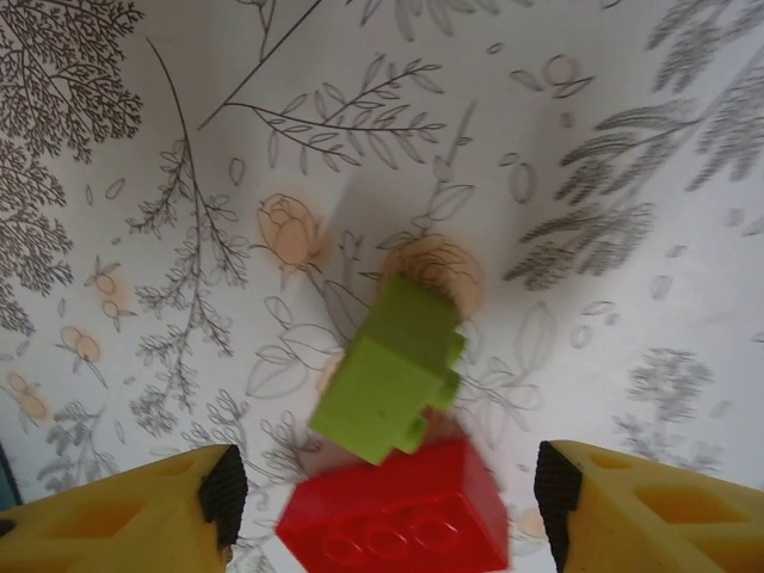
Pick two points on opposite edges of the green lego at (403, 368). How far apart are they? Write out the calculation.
True size ≈ 4.4 cm
Edge pixels: (355, 454), (445, 295)
Size in pixels = √((445 − 355)² + (454 − 295)²) = 183 px
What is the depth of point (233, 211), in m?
0.12
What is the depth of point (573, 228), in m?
0.11
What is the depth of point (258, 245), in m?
0.13
